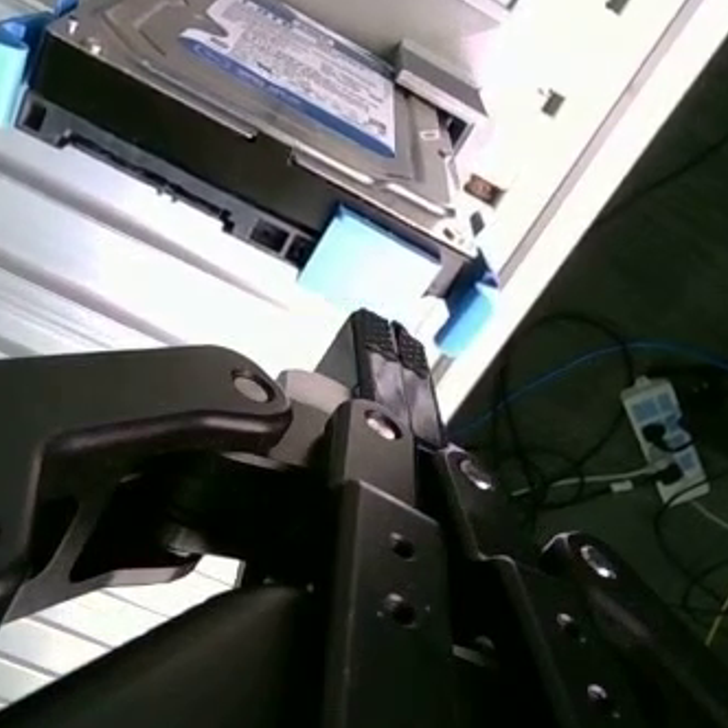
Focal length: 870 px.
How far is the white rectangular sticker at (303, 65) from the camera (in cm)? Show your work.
Real span: about 5.9 cm
Edges: (209, 12), (396, 117)
Span in pixels = sqrt((396 - 209)^2 + (117 - 12)^2) = 214 px
Distance from the camera = focal length * real span / span in pixels = 870 * 5.9 / 214 = 24.0 cm
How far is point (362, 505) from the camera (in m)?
0.098
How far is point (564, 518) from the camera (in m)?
1.460
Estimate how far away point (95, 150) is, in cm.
18.3
